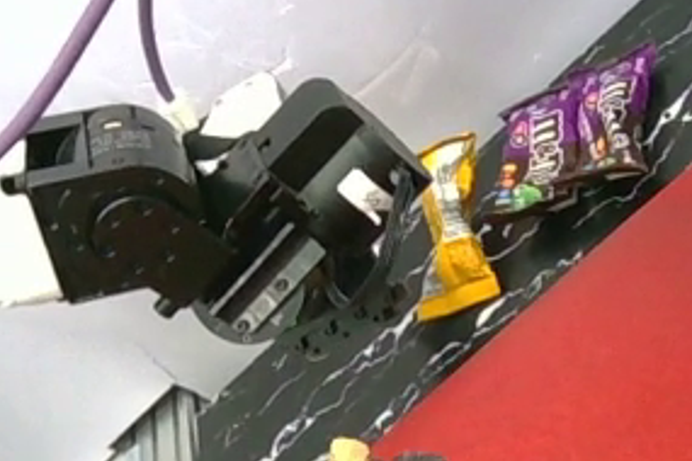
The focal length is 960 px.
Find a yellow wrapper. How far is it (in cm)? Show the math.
Position in the image: (460, 280)
Opposite edges: (458, 137), (458, 311)
Span in pixels = 311 - 137 = 174 px
True span ~ 12.0 cm
Depth = focal length * true span / span in pixels = 960 * 12.0 / 174 = 66.2 cm
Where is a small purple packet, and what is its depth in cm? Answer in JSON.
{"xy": [617, 88], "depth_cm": 59.8}
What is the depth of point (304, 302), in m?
0.453
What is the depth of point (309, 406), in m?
0.703
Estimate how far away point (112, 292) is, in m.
0.403
